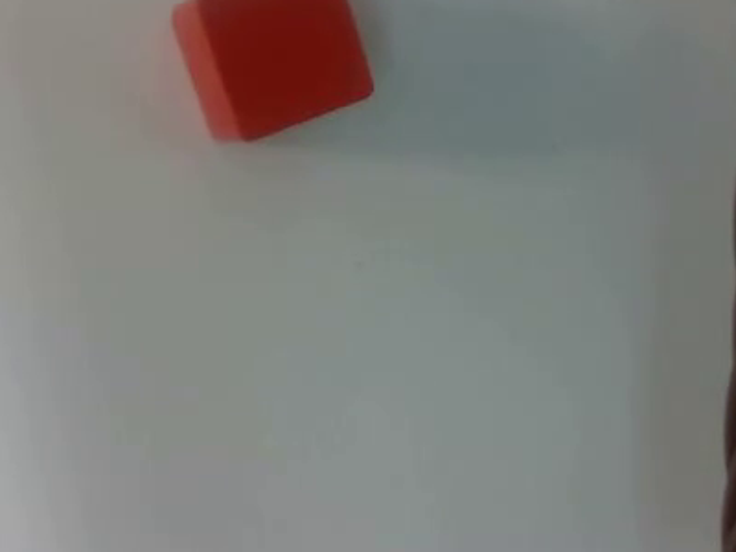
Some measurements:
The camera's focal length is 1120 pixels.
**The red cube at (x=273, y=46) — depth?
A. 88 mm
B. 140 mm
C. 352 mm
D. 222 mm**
D. 222 mm

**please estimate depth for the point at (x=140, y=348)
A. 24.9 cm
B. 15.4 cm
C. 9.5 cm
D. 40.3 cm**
A. 24.9 cm

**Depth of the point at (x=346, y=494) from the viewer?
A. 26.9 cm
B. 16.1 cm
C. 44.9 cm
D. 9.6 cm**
A. 26.9 cm

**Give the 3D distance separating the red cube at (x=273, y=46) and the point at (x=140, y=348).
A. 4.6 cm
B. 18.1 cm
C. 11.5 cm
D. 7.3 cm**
D. 7.3 cm

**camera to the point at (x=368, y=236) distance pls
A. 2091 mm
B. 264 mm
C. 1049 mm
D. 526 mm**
B. 264 mm

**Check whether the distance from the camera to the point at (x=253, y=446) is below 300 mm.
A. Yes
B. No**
A. Yes

